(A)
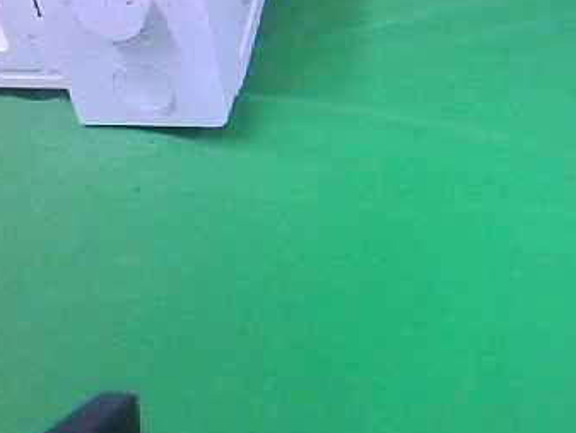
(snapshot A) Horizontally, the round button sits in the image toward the left.
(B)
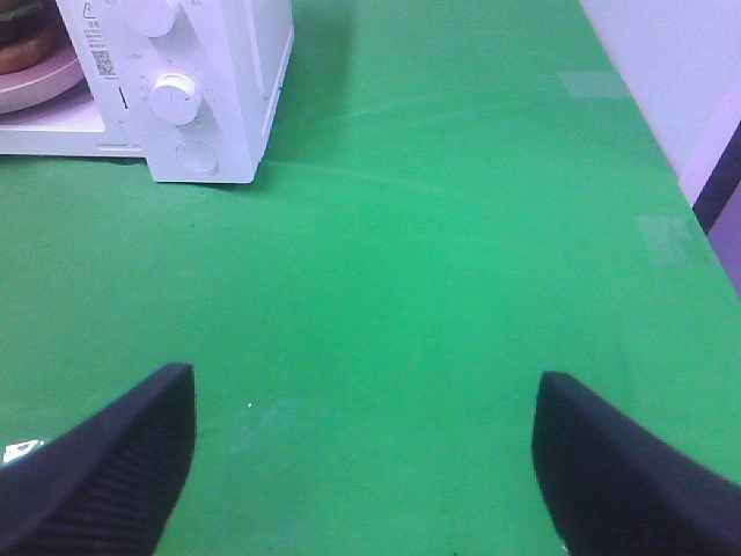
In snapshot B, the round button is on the left.
